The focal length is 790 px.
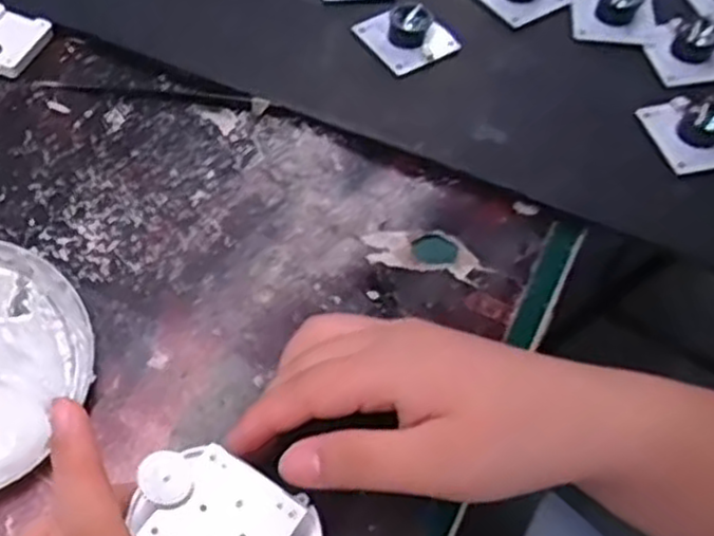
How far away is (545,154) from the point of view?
0.433m

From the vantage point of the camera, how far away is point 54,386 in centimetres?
32.1

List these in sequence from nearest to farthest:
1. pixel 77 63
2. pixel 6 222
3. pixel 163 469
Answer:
pixel 163 469
pixel 6 222
pixel 77 63

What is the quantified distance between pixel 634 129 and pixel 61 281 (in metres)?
0.302

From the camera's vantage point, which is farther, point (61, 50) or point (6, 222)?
point (61, 50)

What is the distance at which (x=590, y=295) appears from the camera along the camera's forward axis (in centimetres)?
107.9

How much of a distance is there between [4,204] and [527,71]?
29.1 cm

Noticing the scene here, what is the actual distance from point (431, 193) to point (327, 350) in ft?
0.478

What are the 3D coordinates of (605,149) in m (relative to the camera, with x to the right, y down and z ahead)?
(0.119, -0.058, 0.450)

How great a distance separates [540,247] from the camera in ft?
1.349

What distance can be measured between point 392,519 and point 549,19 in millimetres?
314

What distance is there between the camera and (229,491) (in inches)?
10.66

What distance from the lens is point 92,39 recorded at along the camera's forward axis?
0.440 m

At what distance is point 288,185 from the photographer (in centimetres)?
40.9

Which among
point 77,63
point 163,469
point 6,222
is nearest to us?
point 163,469

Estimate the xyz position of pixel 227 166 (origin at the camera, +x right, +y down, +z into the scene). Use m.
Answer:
(-0.068, -0.052, 0.409)

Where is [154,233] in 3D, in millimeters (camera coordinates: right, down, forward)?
(-99, -17, 379)

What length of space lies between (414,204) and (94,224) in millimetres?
159

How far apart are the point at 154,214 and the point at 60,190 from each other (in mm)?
51

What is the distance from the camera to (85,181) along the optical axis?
0.389m

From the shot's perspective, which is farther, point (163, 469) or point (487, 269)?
point (487, 269)

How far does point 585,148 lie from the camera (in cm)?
44.7

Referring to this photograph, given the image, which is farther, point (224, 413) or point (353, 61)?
point (353, 61)
